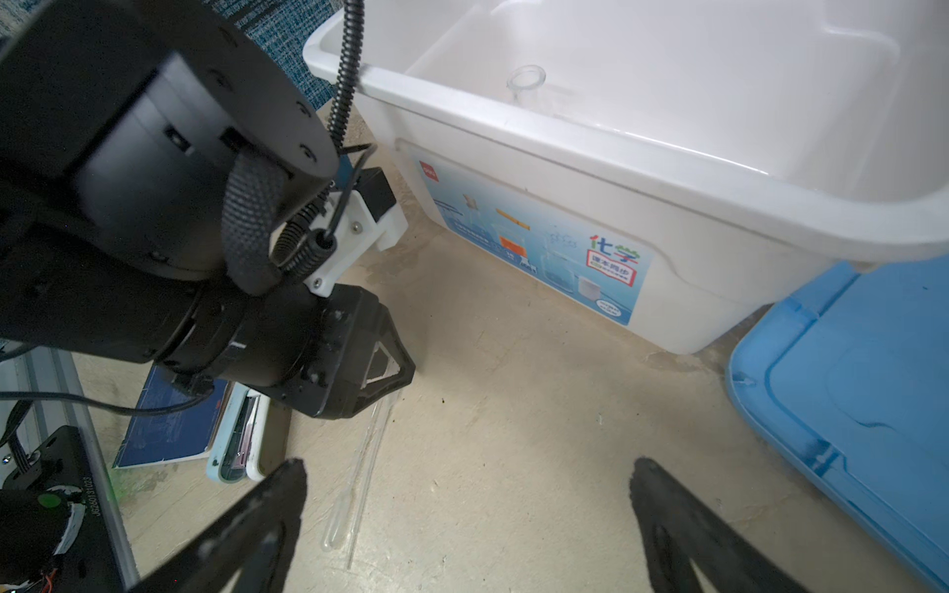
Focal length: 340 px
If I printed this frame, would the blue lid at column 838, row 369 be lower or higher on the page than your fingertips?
Higher
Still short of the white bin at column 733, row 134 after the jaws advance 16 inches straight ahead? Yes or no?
No
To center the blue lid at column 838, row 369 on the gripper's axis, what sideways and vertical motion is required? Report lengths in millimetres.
238 to the right, 50 down
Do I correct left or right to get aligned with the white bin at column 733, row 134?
right
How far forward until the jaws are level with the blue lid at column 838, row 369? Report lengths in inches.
4.2
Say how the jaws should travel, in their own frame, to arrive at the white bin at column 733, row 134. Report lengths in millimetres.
228 to the right, 72 up, 245 forward
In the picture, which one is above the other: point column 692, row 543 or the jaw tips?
The jaw tips
